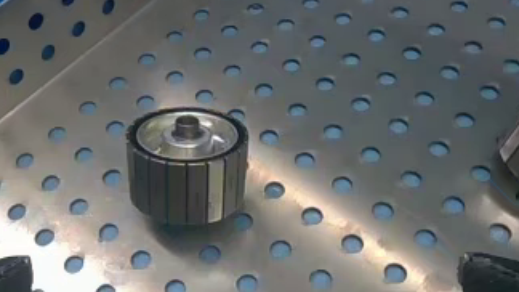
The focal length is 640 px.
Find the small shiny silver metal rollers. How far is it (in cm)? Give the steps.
Position in the image: (183, 161)
Edge pixels: (187, 109), (187, 227)
Apparent size = 227 − 109 = 118 px
Physical size ≈ 3.7 cm
Distance = focal length × physical size ÷ apparent size = 640 × 3.7 ÷ 118 = 20.1 cm
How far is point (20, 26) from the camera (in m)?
0.227
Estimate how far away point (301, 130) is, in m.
0.229
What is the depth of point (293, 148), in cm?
22.5
